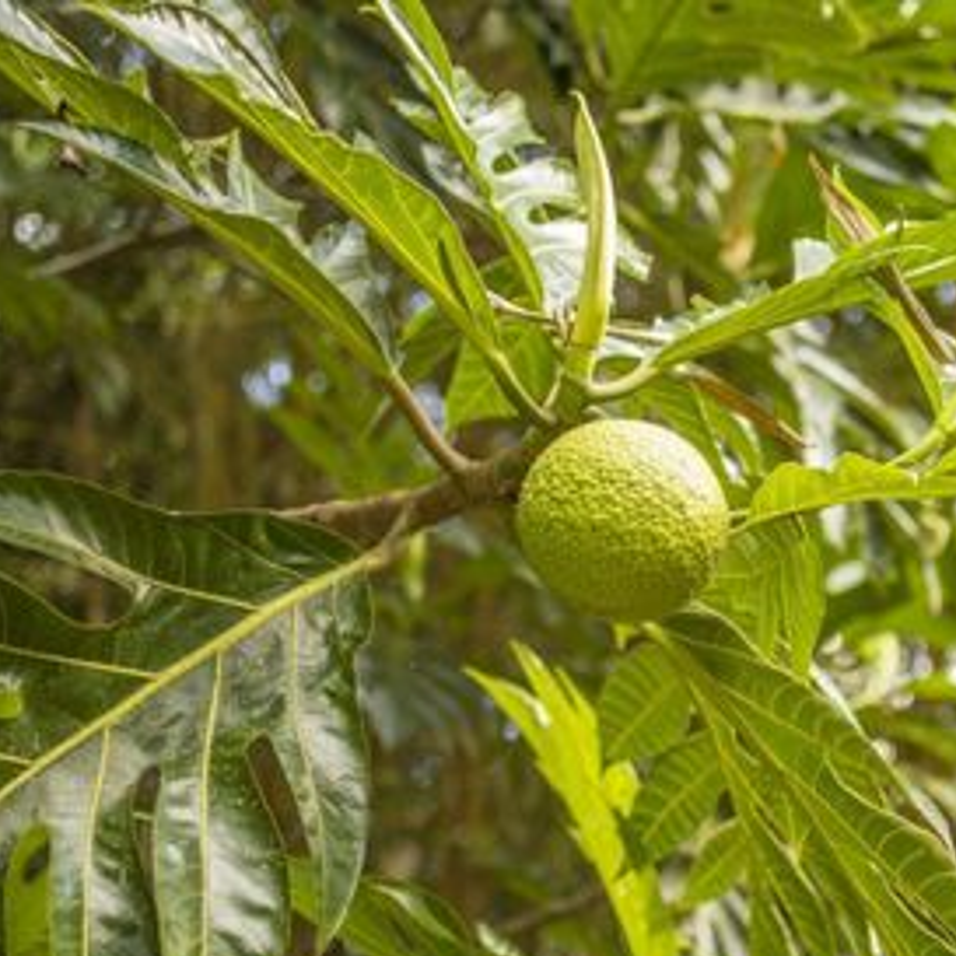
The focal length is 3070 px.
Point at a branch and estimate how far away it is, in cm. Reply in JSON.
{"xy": [421, 502], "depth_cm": 169.5}
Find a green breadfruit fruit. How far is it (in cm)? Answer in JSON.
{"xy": [621, 520], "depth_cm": 154.8}
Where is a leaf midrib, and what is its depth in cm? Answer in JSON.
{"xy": [113, 719], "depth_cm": 157.7}
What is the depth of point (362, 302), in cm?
167.3
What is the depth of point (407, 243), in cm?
161.9
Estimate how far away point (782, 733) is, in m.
1.681
